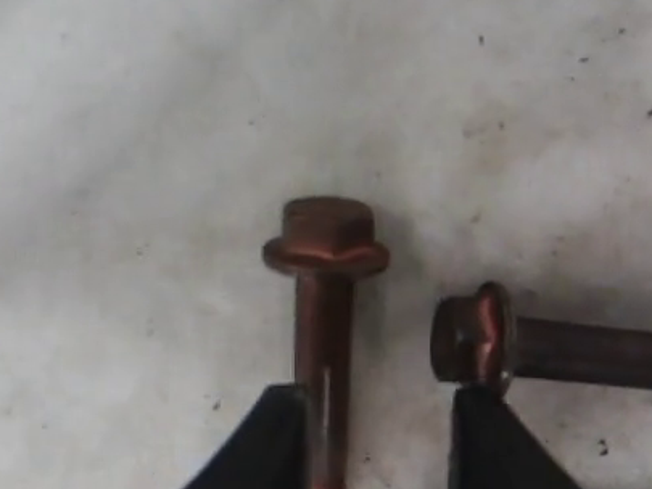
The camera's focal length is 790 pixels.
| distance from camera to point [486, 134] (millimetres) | 133 |
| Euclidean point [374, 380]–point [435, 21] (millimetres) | 63 |
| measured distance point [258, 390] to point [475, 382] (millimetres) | 39 |
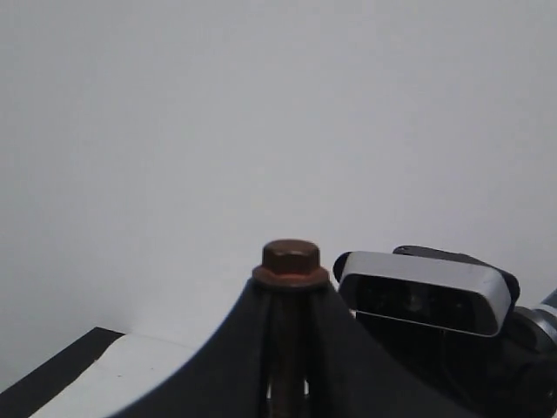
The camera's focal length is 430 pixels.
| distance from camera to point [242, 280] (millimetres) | 697 |
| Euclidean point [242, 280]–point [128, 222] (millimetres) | 212 |
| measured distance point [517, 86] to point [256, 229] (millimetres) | 400 |
